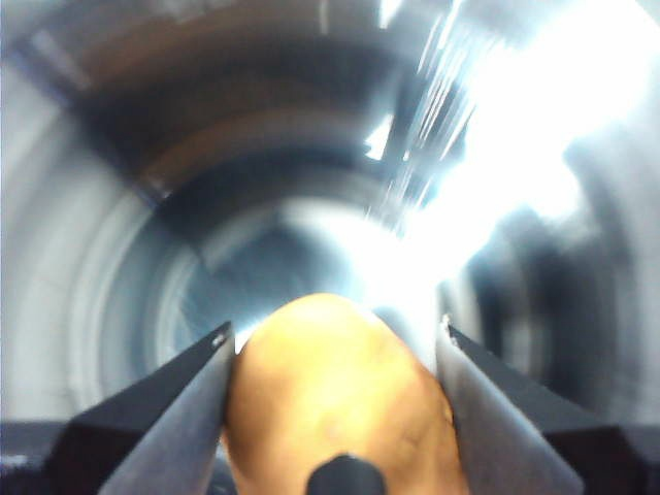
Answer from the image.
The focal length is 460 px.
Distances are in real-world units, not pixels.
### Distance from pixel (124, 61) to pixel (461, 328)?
16.7 cm

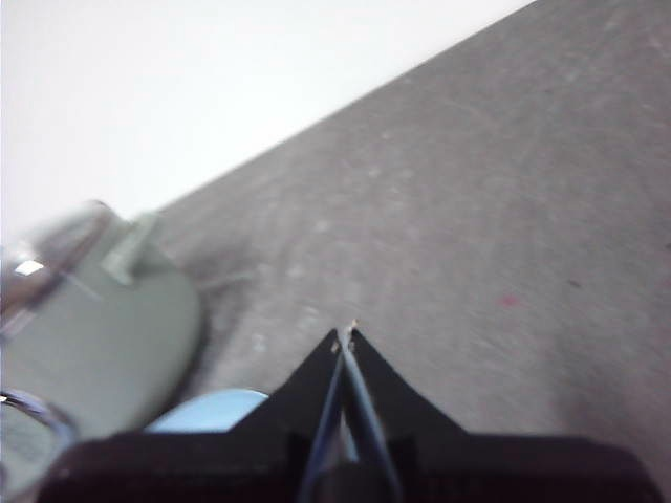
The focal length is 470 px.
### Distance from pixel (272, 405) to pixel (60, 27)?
80.2 cm

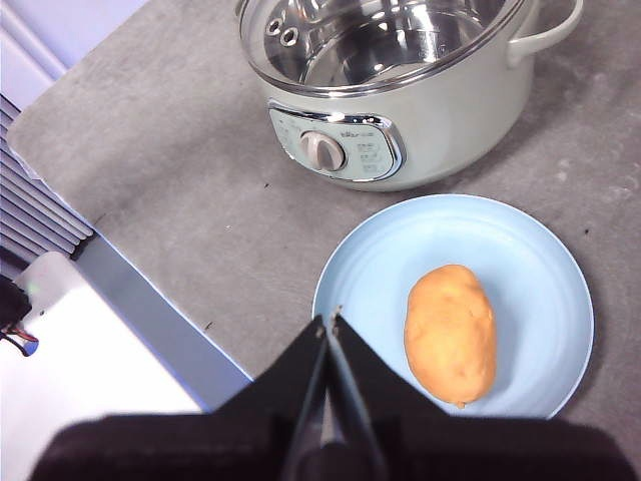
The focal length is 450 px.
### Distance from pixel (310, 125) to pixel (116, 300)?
30.9 cm

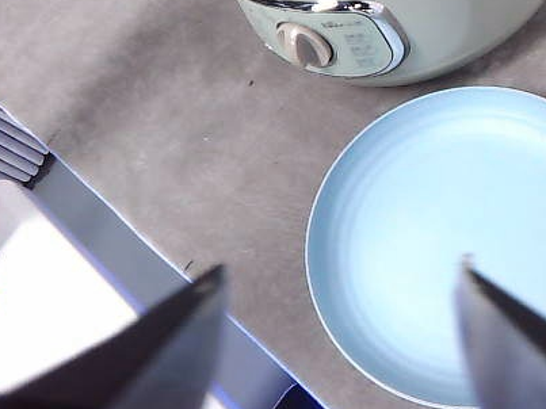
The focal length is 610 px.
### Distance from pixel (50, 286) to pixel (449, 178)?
34.5 cm

